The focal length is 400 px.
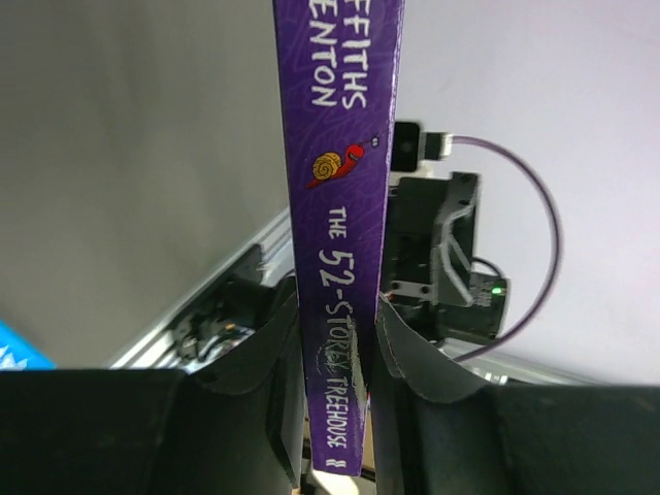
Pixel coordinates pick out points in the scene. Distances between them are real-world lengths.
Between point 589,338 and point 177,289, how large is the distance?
2.335ft

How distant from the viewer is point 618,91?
0.536m

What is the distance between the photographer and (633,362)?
28.46 inches

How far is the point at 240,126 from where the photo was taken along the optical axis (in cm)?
49.9

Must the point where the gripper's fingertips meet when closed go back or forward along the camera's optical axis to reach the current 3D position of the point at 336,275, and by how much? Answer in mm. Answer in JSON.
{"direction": "back", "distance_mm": 47}

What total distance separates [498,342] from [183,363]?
357 mm

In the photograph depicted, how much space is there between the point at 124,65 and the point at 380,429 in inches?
13.45

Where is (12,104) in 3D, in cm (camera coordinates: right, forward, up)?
(-20.2, 25.0, 9.0)

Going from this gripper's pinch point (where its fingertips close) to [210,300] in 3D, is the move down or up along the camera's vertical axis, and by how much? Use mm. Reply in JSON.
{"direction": "down", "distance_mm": 47}

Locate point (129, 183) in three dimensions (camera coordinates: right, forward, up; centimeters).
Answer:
(-18.1, 35.2, 5.7)

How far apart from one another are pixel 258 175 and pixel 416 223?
338mm

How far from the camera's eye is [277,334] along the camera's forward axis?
100mm

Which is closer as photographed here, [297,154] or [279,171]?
[297,154]

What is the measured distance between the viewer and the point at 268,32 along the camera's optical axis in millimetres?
508

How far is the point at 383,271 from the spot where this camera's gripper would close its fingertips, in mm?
139

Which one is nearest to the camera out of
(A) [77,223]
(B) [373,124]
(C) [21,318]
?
(B) [373,124]

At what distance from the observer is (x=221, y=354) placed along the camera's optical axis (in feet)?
1.840

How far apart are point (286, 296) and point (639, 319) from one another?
0.612 m

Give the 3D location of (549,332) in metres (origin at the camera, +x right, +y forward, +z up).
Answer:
(0.405, 0.757, -0.160)

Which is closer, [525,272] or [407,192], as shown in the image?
[407,192]

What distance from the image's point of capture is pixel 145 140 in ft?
1.178

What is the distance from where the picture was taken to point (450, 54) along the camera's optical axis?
0.583m

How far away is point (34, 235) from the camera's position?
0.282 m

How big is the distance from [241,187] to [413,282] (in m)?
0.326

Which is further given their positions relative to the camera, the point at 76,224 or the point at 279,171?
the point at 279,171

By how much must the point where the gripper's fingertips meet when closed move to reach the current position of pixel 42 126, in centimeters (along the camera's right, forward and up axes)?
(-19.9, 12.1, 10.2)

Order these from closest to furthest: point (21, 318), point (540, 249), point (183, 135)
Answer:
1. point (21, 318)
2. point (183, 135)
3. point (540, 249)
